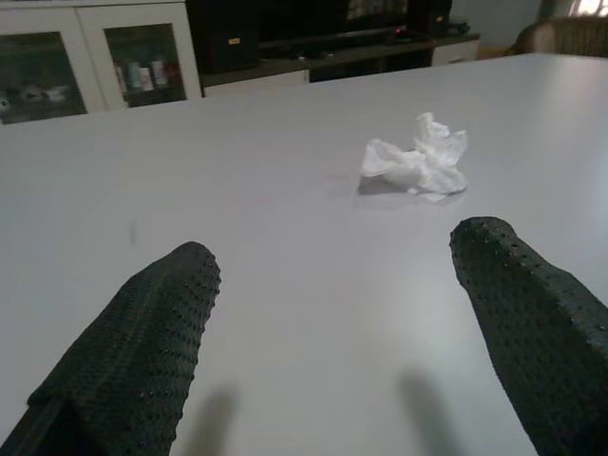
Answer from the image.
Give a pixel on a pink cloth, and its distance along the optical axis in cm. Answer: I don't see any pink cloth in this image.
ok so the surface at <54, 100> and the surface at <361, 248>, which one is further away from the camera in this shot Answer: the surface at <54, 100>
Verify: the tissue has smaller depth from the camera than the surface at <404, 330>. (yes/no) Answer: no
